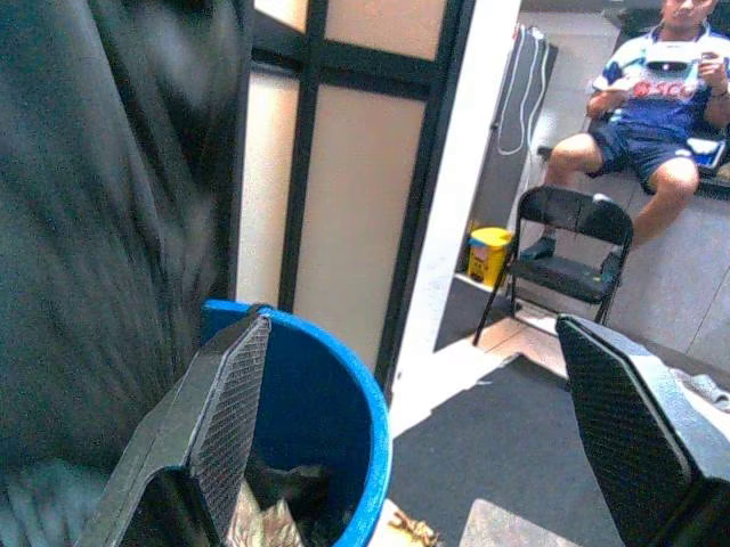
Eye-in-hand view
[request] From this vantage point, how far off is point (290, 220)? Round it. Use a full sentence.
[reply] In this image, the depth of point (290, 220) is roughly 97 cm.
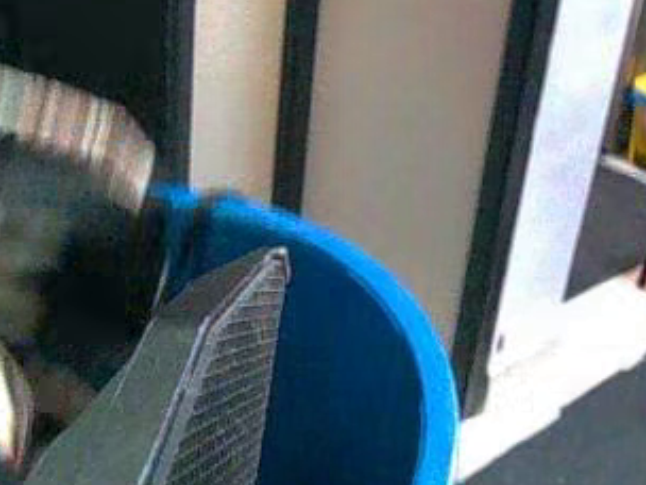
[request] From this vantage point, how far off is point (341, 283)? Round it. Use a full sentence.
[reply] In this image, the depth of point (341, 283) is roughly 38 cm.
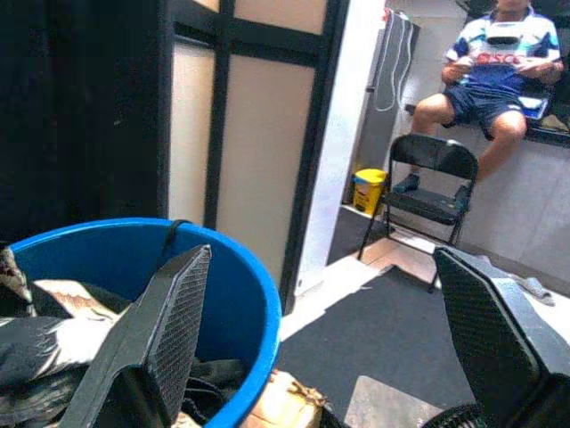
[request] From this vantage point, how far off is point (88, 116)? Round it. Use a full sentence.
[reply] In this image, the depth of point (88, 116) is roughly 42 cm.
